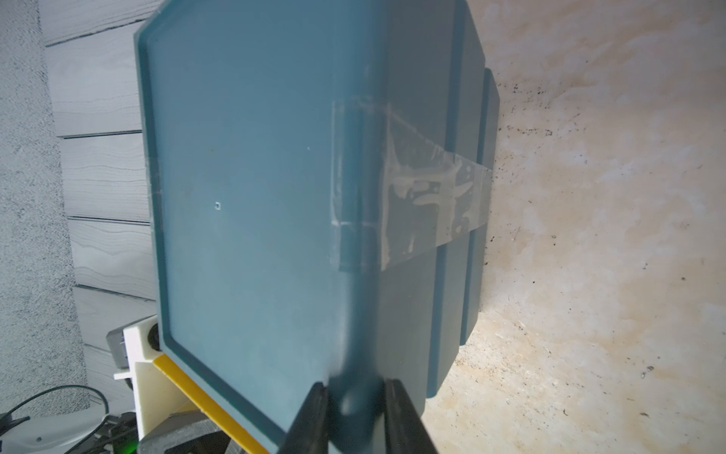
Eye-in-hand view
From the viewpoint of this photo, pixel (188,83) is 5.3in away.
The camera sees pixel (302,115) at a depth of 3.5in.
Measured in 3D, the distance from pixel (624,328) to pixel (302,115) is 11.2in.
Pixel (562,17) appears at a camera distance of 8.2in.
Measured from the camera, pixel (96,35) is 18.1in away.
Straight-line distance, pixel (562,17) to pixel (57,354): 40.5in.
